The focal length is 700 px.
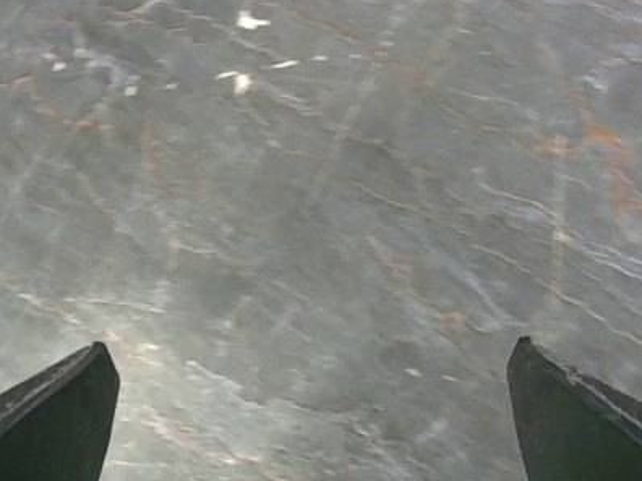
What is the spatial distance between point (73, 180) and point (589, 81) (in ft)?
0.63

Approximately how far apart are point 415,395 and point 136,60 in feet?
0.53

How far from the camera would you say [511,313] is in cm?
23.7

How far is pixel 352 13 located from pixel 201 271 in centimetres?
11.1

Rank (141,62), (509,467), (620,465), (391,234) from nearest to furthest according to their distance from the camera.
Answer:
(620,465) → (509,467) → (391,234) → (141,62)

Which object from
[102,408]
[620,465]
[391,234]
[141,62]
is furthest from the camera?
[141,62]

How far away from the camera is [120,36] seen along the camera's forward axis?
0.27 metres

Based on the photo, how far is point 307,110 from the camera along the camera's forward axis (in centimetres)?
26.0

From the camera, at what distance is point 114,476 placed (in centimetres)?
23.6

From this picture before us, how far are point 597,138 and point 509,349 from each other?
0.265 feet

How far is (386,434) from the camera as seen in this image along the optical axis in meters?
0.23

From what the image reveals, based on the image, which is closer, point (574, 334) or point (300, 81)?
point (574, 334)

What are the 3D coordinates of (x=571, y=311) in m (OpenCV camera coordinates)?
(0.084, 0.024, 0.235)

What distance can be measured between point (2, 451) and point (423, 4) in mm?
222

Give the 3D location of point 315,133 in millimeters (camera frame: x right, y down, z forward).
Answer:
(-2, -39, 257)

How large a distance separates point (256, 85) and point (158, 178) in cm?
5.1

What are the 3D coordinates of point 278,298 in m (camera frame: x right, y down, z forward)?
(-0.015, 0.021, 0.245)

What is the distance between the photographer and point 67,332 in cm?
24.9

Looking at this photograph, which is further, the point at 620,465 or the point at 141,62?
the point at 141,62

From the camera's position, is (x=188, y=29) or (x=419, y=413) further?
(x=188, y=29)

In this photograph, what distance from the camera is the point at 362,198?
0.821ft

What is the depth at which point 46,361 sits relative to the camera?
24.7cm

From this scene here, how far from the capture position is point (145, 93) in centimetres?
26.7
